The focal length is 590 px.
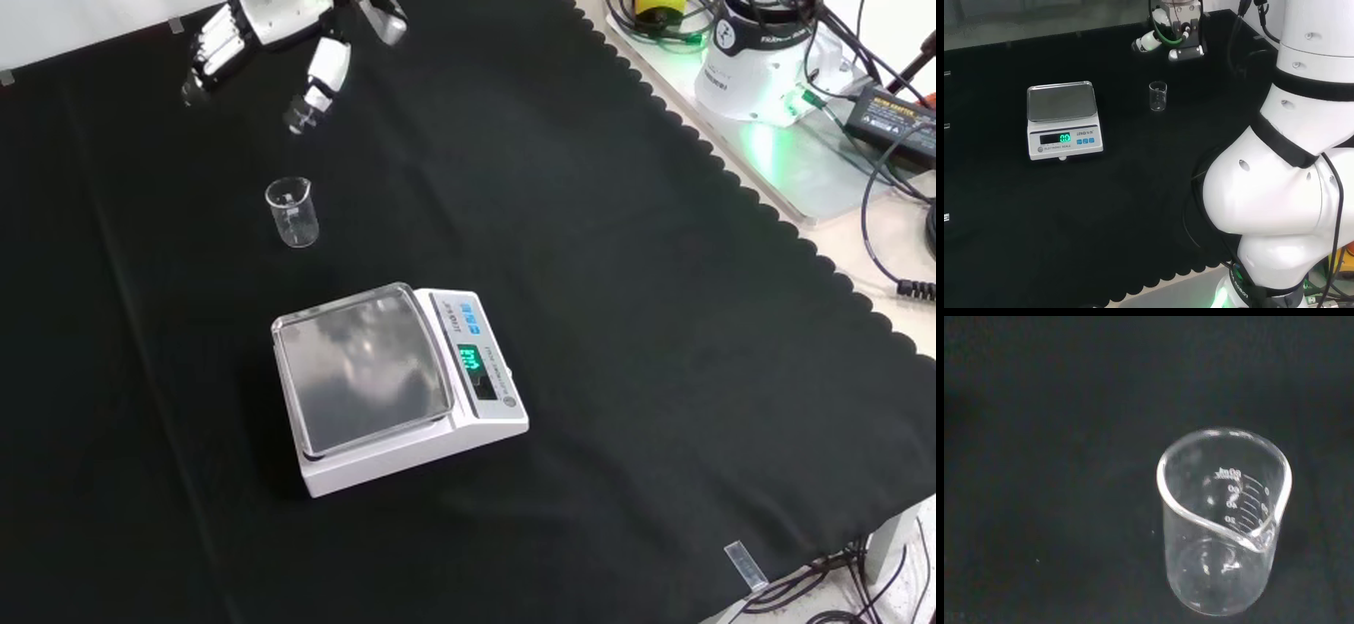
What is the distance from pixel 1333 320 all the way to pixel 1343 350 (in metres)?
0.034

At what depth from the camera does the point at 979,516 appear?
32.6 cm

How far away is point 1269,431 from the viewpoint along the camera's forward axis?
359 millimetres

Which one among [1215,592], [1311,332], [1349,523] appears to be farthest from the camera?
[1311,332]

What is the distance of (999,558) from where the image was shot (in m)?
0.307

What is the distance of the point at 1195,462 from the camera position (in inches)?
10.51

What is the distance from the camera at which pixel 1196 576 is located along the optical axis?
26.7 centimetres

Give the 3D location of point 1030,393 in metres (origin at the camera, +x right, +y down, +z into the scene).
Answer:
(-0.075, -0.049, 0.388)

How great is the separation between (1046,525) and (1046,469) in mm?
40

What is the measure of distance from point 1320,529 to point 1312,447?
5.9 centimetres

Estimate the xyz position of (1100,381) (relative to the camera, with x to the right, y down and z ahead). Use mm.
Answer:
(-32, -59, 394)

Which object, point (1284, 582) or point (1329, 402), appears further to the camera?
point (1329, 402)

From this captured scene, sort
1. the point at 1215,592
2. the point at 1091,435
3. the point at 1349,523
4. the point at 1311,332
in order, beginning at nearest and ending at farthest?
the point at 1215,592, the point at 1349,523, the point at 1091,435, the point at 1311,332

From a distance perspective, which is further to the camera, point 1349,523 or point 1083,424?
point 1083,424

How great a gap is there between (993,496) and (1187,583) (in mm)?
126

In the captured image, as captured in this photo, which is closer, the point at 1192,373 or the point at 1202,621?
the point at 1202,621

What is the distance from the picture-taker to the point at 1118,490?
0.333 meters

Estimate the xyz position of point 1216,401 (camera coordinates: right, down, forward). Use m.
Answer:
(0.043, -0.044, 0.377)

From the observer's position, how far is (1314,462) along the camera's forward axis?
1.119 ft

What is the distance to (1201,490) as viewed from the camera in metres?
0.278

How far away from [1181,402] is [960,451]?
0.444ft

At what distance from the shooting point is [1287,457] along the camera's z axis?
0.345 metres

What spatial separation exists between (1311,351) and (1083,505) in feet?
0.642
